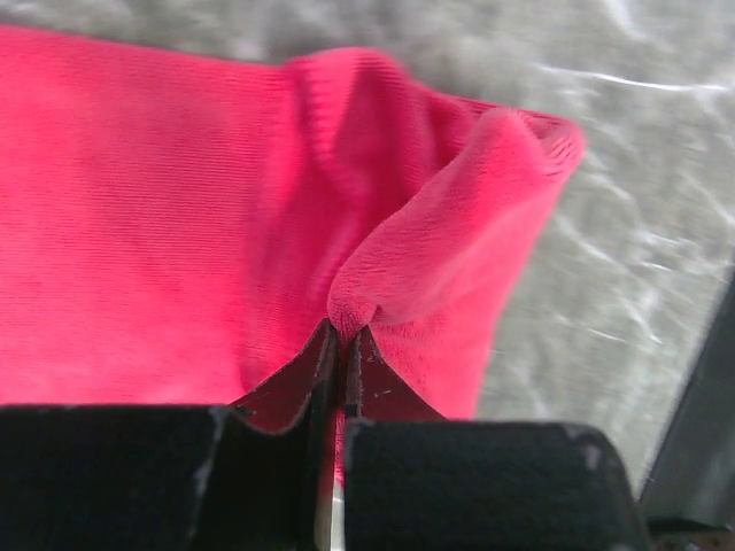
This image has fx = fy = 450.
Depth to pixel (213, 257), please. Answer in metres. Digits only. 0.168
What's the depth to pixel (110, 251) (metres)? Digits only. 0.158
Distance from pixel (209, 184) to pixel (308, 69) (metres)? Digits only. 0.053
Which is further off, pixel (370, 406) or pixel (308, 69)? pixel (308, 69)
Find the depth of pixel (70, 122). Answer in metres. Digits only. 0.144
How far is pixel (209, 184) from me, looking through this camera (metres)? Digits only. 0.160
